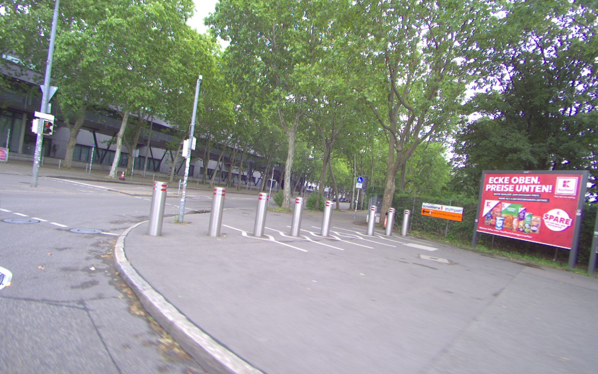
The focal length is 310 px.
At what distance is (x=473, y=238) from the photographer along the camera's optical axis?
15438mm

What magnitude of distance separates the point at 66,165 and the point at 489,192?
37.6 meters

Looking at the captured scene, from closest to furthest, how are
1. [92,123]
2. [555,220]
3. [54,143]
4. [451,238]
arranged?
[555,220] < [451,238] < [92,123] < [54,143]

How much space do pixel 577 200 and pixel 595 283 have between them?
3280 millimetres

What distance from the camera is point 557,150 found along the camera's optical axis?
2072 centimetres

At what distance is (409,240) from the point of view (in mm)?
13979

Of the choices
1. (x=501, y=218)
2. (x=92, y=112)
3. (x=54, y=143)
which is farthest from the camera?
(x=54, y=143)

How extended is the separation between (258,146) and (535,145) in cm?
4947

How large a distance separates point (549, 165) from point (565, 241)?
17.7 m

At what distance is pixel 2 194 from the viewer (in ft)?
35.7

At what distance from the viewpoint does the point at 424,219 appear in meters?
18.4

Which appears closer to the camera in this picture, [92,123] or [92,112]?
[92,112]

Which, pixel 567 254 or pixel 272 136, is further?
pixel 272 136

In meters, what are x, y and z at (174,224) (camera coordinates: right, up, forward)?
(-4.10, -0.90, 10.00)

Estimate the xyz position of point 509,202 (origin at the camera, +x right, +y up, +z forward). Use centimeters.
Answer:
(886, -27, 1300)

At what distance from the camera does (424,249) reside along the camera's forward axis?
1147 centimetres

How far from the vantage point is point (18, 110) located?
34454mm

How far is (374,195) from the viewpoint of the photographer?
23012 mm

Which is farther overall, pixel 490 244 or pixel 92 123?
pixel 92 123

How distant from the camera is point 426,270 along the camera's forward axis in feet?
24.4

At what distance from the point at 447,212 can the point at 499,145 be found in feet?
23.9

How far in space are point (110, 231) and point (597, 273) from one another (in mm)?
15370

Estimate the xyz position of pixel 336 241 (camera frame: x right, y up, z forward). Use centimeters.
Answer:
(125, -154, 1067)
